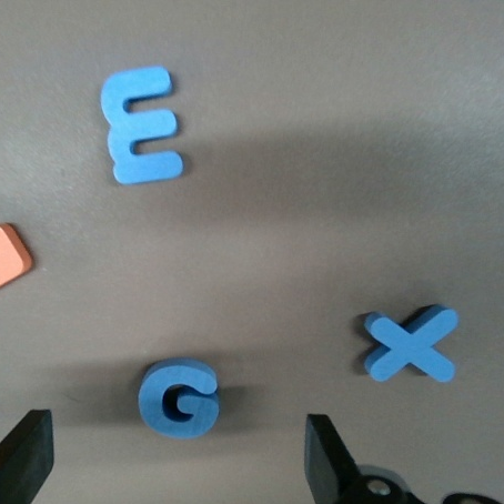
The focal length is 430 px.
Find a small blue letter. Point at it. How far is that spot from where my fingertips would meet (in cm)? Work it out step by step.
Where the fingertips would meet: at (179, 433), depth ≈ 16.4 cm
Small blue letter: at (187, 413), depth ≈ 17.6 cm
Forward = object depth - fingertip depth = 17.6 - 16.4 = 1.2 cm
Right of the fingertips ≈ 0.2 cm
Down from the fingertips ≈ -0.4 cm
Straight-line distance = √(forward² + right² + down²) = √(1.2² + 0.2² + (-0.4)²) = 1.3 cm
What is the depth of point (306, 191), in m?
0.156
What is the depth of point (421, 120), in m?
0.150
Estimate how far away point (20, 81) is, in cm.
14.9
